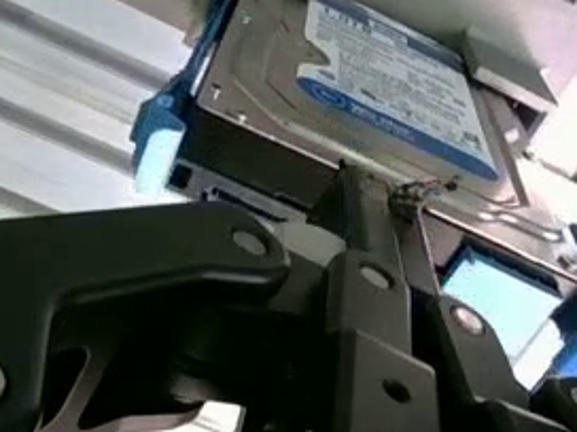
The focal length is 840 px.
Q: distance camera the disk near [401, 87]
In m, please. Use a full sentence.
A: The depth of the disk near [401, 87] is 0.246 metres.
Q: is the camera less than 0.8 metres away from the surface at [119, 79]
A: yes
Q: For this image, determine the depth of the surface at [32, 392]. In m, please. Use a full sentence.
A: The camera sees the surface at [32, 392] at a depth of 0.075 metres.
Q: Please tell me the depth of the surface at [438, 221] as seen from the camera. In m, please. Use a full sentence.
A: Looking through the camera, the surface at [438, 221] is about 0.187 metres away.
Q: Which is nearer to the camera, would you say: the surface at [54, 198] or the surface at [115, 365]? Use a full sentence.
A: Between the surface at [54, 198] and the surface at [115, 365], the one more in the foreground is the surface at [115, 365].
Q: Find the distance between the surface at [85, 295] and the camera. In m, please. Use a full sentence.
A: The photo places the surface at [85, 295] at a depth of 0.090 metres.
